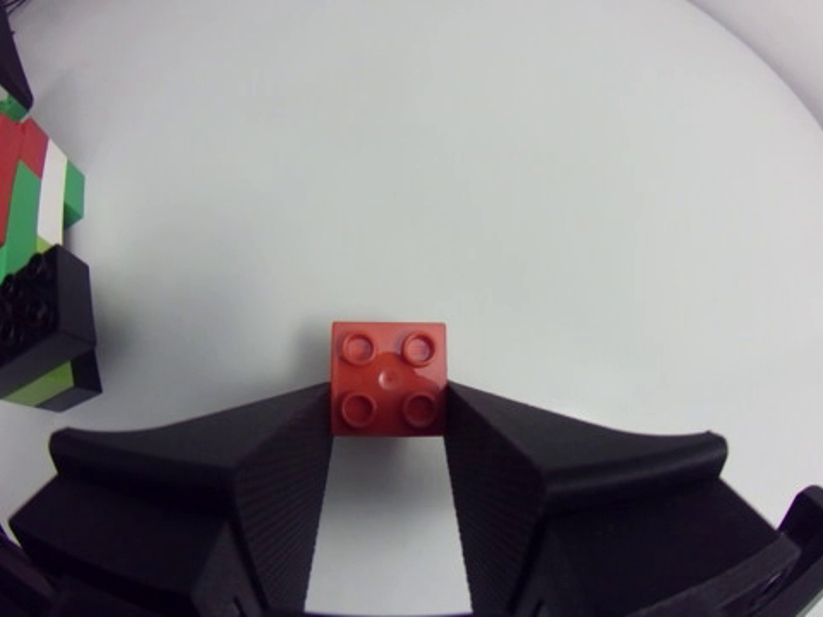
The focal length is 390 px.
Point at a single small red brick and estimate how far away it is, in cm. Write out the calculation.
Position in the image: (390, 367)
Edges: (330, 379), (446, 379)
Size in pixels = 446 - 330 = 116 px
True size ~ 3.3 cm
Depth = focal length * true size / size in pixels = 390 * 3.3 / 116 = 11.1 cm
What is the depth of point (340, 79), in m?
0.186
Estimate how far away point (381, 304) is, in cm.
14.5
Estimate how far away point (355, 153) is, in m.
0.168
